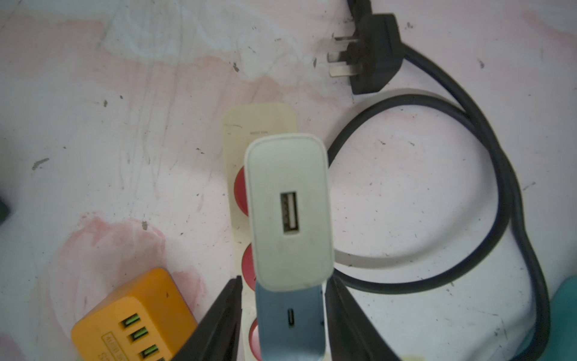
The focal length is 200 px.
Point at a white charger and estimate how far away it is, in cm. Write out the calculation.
Location: (285, 159)
Edges: (283, 133), (297, 289)
Size in the image = √((297 - 283)² + (289 - 133)²) = 157 px
Physical size ≈ 4.6 cm
Distance = focal length · physical size / size in the image = 200 · 4.6 / 157 = 5.9 cm
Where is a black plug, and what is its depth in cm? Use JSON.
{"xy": [373, 55], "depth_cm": 11.1}
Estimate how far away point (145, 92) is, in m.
0.14
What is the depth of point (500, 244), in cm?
15.8
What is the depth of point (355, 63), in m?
0.12
